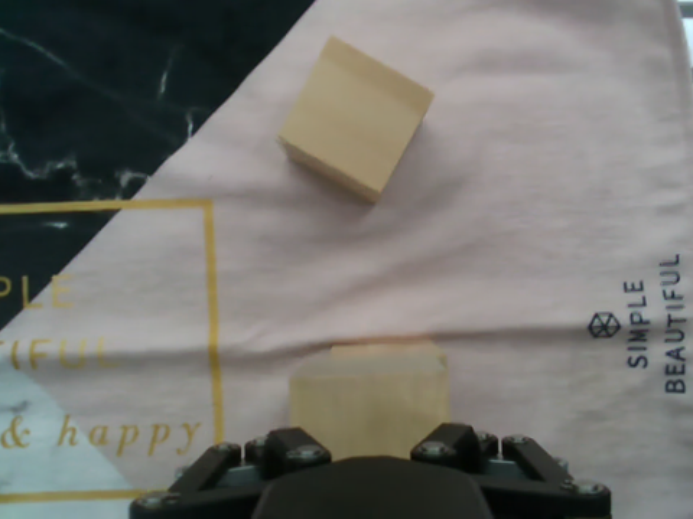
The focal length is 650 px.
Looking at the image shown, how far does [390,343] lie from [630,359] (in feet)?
0.465

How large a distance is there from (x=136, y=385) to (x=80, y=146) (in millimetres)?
142

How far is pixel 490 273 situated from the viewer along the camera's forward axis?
1.250 ft

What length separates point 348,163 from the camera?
32.6 cm

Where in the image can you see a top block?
(367, 400)

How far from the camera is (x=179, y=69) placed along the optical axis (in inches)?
15.20

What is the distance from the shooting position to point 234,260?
38.5cm

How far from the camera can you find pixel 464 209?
15.06 inches

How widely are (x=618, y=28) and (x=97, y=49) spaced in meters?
0.305

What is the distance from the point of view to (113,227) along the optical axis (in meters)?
0.386

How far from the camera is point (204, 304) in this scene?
38.5cm

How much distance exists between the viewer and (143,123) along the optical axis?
386 mm

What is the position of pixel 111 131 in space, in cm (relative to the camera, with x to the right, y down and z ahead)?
(-13.5, -7.4, 38.6)

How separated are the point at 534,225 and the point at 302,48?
6.79 inches

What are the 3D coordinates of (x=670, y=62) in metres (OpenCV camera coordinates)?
(0.189, -0.115, 0.371)

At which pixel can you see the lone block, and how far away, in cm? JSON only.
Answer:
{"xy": [355, 117], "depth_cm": 32.6}
